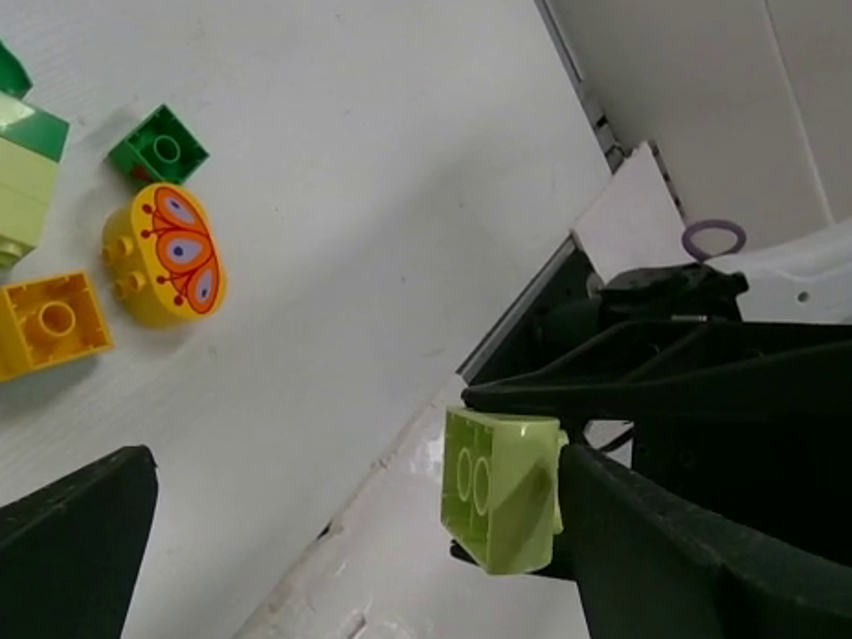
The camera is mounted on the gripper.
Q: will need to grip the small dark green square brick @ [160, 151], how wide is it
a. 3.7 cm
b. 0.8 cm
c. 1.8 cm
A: a.
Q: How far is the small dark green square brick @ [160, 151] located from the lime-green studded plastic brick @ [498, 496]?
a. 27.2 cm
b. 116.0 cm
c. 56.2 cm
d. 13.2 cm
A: a.
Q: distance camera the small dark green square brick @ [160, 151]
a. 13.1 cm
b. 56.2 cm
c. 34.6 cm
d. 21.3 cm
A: c.
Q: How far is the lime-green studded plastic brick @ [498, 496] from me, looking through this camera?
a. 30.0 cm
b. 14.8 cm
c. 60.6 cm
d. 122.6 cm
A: b.
